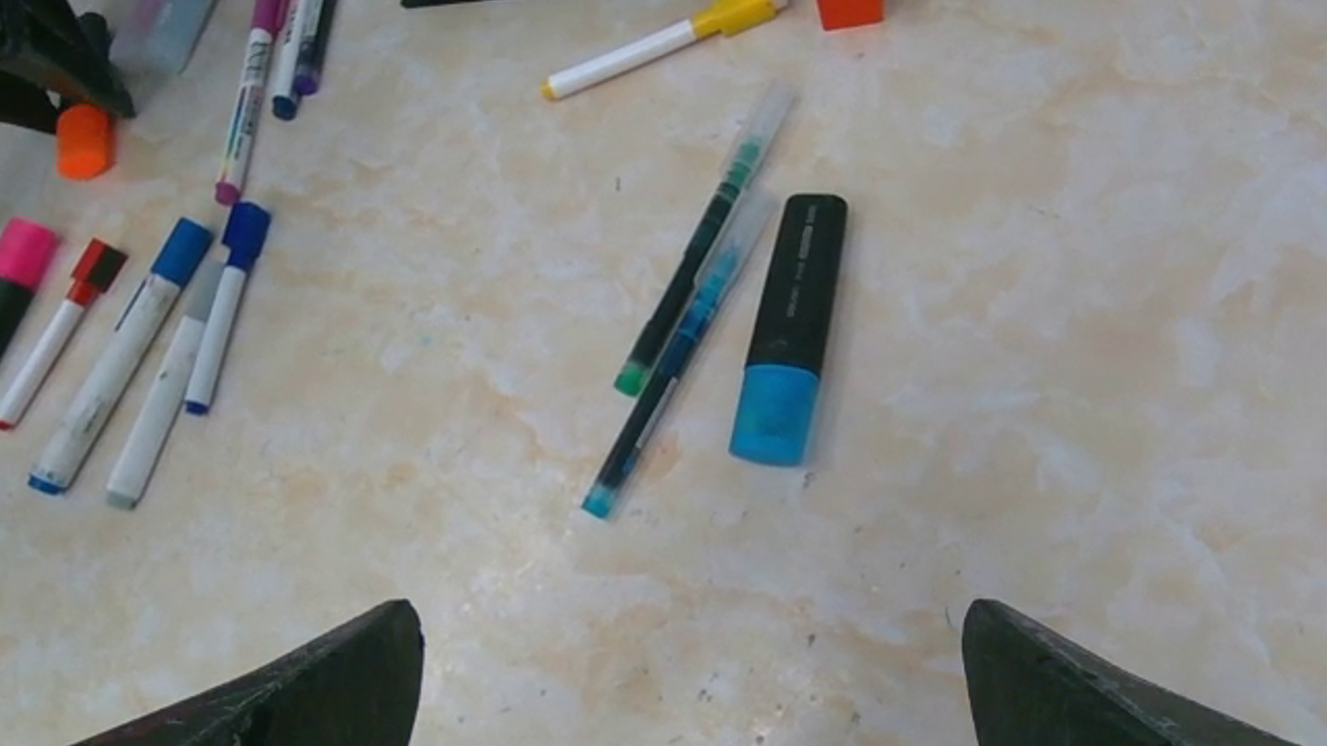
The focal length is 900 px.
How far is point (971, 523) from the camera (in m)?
0.30
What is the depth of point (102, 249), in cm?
43.7
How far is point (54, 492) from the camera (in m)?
0.41
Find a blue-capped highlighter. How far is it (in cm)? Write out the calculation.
Pixel: (784, 357)
Opposite edges: (756, 321), (825, 335)
Apparent size = sqrt((825 - 756)**2 + (335 - 321)**2) = 70 px
Real size ~ 2.5 cm
Depth = focal length * real size / apparent size = 900 * 2.5 / 70 = 32.1 cm
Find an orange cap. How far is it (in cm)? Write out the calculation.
Pixel: (83, 125)
Opposite edges: (85, 104), (85, 179)
Apparent size = 179 - 104 = 75 px
Real size ~ 3.9 cm
Depth = focal length * real size / apparent size = 900 * 3.9 / 75 = 46.8 cm
